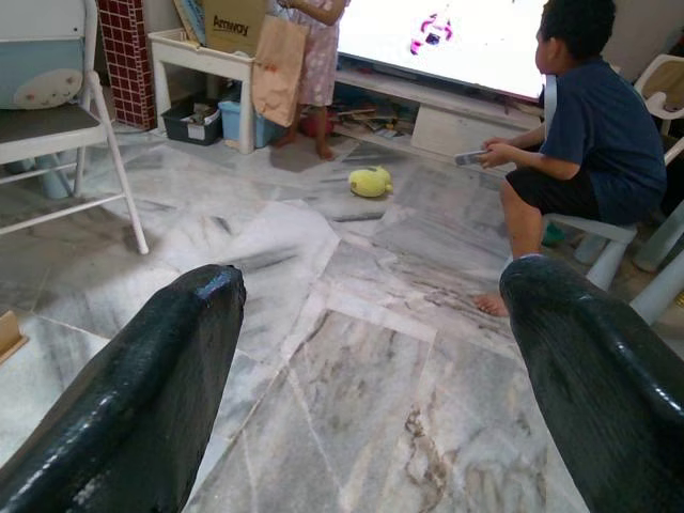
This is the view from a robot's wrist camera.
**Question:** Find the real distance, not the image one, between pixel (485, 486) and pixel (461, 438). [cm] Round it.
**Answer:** Estimated: 11 centimetres.

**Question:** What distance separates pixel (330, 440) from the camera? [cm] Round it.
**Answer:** Its depth is about 92 centimetres.

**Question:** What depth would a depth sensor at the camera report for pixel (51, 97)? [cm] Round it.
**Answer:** Estimated at 105 centimetres.

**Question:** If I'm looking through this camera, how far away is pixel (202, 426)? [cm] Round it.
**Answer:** Its depth is about 8 centimetres.

